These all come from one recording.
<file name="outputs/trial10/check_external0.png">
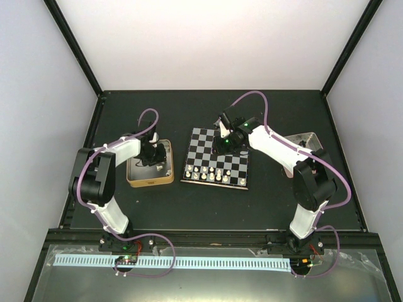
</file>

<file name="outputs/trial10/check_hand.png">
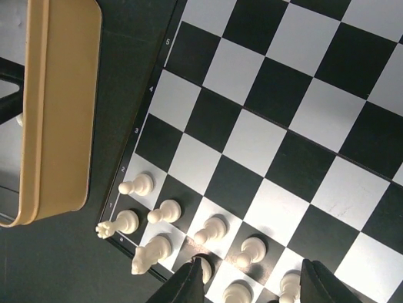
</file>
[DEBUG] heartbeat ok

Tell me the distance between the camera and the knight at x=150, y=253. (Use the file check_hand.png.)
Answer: 20.0 cm, roughly.
